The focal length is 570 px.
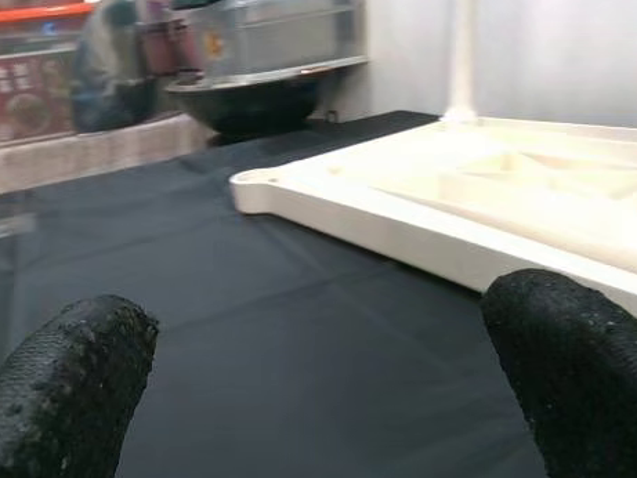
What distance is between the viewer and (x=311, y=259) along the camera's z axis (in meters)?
0.482

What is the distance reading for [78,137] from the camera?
1275 mm

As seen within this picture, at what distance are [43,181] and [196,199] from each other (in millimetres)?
764

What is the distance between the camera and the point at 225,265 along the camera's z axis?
48.5cm

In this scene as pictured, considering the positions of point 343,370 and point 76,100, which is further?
point 76,100

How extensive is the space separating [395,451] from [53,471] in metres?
0.219

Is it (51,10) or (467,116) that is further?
(51,10)

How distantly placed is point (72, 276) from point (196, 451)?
286 mm

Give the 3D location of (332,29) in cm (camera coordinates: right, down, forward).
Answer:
(2.6, -40.2, 110.2)

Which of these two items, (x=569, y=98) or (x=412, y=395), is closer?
(x=412, y=395)

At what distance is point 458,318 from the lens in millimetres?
365

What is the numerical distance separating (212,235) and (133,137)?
2.818ft

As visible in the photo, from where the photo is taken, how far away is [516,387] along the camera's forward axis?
0.314 feet

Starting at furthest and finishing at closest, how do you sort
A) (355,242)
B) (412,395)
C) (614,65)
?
(614,65)
(355,242)
(412,395)

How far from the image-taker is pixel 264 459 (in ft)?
0.861

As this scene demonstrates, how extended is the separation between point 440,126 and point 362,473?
1.846 feet

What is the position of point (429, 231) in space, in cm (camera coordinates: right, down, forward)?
(8.1, -0.6, 42.2)

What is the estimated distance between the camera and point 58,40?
1238 mm

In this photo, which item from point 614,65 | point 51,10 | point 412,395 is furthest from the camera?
point 51,10

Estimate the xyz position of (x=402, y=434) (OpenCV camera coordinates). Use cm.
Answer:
(4.0, 9.3, 26.9)

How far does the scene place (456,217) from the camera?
17.07 inches

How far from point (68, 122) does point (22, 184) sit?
0.580 ft

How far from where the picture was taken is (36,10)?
120.0 cm
